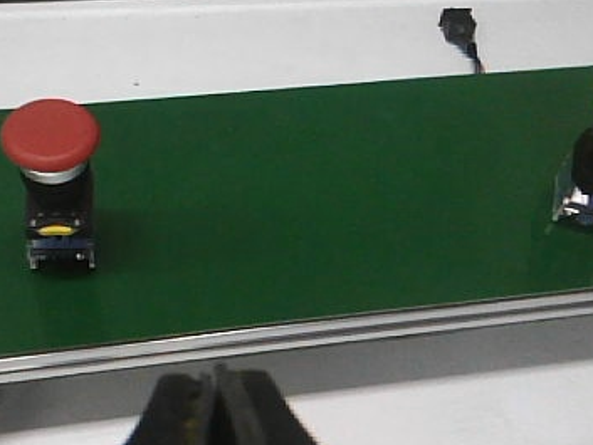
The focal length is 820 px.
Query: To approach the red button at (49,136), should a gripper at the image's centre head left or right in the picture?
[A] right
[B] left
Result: [B] left
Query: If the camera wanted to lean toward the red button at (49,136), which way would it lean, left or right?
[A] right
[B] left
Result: [B] left
